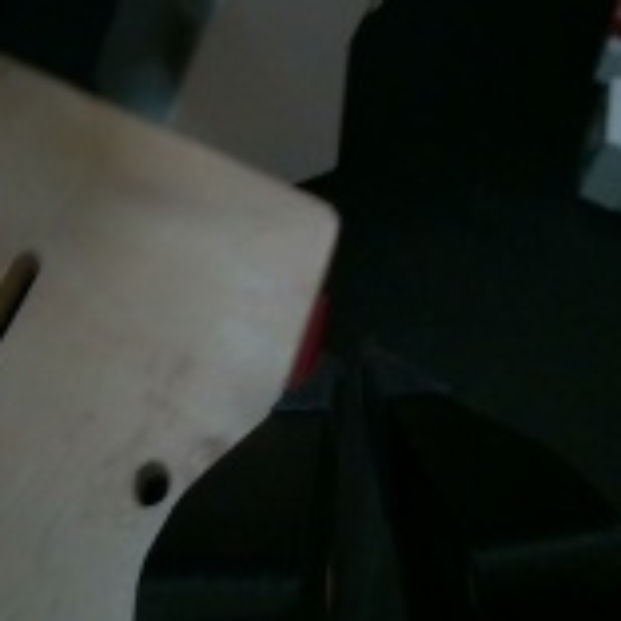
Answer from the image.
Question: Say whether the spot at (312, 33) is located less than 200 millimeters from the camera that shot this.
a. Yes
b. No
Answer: b

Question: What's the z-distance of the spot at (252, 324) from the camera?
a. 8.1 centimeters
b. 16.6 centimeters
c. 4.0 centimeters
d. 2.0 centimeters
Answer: b

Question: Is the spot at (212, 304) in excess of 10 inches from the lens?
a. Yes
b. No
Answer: b

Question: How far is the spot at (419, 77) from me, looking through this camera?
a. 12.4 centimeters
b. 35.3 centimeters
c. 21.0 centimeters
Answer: b

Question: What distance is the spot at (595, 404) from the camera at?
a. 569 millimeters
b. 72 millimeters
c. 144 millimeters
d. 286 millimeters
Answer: d

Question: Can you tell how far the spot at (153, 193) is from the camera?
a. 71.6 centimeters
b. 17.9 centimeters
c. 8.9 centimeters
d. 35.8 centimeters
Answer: b

